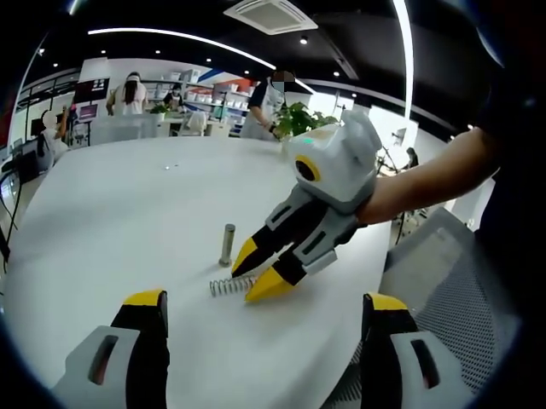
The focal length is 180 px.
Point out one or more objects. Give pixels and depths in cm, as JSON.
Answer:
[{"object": "pin", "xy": [227, 244], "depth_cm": 20.0}, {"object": "spring", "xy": [229, 286], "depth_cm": 18.9}]

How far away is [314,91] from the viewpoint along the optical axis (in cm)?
489.7

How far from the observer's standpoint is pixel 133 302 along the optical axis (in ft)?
0.211

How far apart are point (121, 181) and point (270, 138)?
4.846 ft

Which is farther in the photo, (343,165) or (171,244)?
(171,244)

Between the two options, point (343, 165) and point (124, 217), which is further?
point (124, 217)

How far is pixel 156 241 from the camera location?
0.215 meters

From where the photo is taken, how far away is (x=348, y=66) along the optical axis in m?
3.021

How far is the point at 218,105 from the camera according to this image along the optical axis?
3927mm

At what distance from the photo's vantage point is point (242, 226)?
305 millimetres

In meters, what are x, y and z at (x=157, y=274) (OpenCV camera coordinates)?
(-0.130, 0.073, 0.170)

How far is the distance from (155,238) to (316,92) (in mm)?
6352

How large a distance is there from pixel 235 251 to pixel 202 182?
0.834ft

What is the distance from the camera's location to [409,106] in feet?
9.667

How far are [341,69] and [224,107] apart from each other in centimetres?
328.0

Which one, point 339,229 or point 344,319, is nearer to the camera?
point 339,229

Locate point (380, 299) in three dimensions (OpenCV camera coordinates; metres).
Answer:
(0.067, 0.053, 0.085)

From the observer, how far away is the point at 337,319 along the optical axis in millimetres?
175
